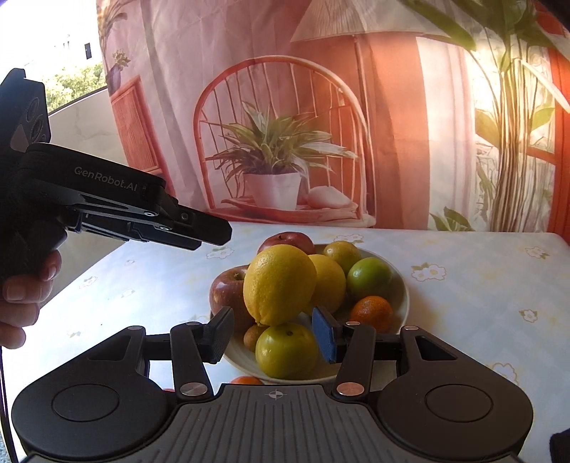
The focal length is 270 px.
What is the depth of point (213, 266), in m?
0.393
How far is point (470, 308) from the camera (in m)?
0.215
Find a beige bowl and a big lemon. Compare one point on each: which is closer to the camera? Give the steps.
Beige bowl: at (238, 355), depth ≈ 22.0 cm
Big lemon: at (280, 282), depth ≈ 18.9 cm
Depths: 18.9 < 22.0
Closer: big lemon
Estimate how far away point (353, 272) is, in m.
0.247
